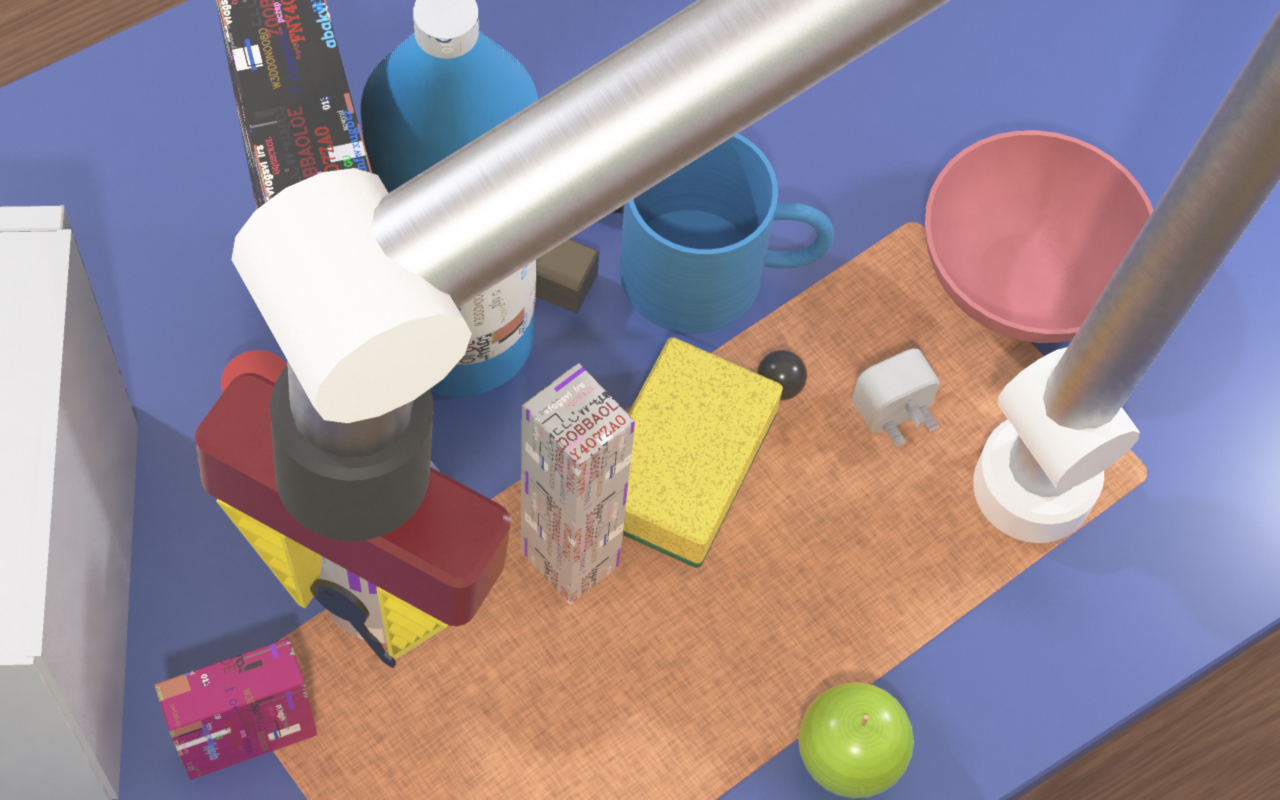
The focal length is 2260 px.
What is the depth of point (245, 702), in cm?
112.7
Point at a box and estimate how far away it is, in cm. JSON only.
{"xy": [574, 481], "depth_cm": 110.4}
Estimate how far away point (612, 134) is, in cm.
66.9
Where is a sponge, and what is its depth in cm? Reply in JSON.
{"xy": [693, 448], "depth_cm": 125.4}
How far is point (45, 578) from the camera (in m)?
1.009
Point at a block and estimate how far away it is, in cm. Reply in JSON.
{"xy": [566, 275], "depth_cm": 130.9}
